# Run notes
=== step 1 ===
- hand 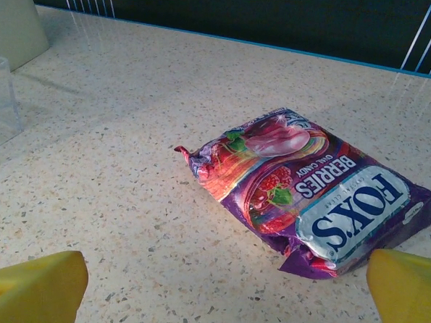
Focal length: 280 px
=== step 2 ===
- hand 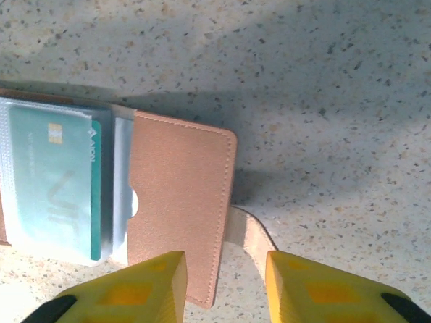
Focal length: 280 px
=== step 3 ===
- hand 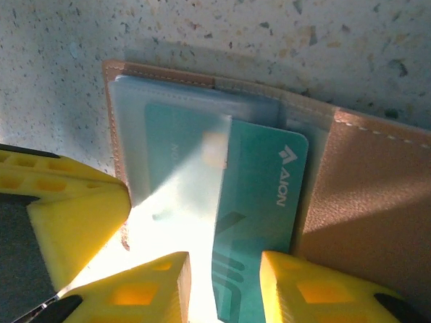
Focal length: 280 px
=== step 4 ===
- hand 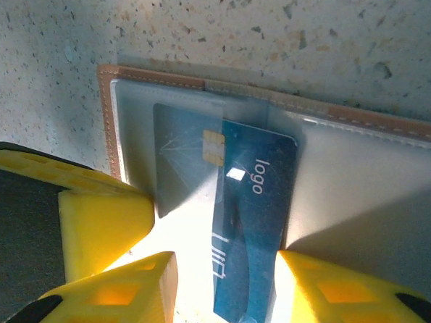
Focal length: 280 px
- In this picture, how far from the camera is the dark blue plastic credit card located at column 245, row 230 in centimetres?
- 9.6 cm
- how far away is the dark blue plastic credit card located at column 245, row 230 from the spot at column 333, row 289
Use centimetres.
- 3.5 cm
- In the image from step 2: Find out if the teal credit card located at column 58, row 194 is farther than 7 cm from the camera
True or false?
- True
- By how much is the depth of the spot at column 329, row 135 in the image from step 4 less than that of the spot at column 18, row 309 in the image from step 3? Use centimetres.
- 2.4 cm
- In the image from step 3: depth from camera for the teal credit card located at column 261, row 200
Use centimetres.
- 8.6 cm
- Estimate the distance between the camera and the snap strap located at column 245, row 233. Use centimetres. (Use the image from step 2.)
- 15.6 cm
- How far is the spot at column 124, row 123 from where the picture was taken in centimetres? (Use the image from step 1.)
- 28.7 cm
